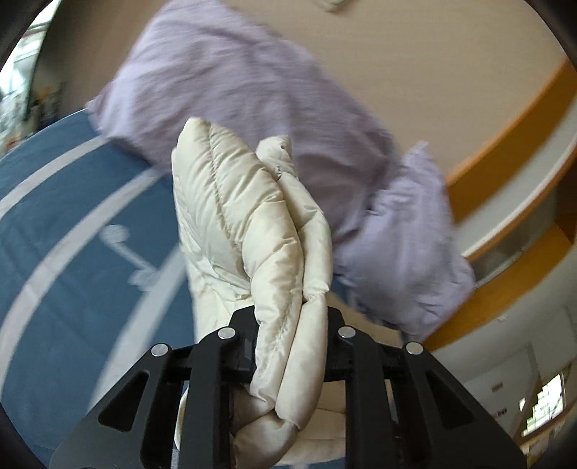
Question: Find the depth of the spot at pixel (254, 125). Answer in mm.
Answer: 300

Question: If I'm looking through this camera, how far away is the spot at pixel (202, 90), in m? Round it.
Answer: 0.26

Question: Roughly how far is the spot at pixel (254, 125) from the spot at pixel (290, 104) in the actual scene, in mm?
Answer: 66

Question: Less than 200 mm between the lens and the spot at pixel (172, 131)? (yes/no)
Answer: No.

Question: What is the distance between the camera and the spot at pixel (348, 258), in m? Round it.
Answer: 0.48

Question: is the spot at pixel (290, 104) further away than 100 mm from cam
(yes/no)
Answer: Yes.

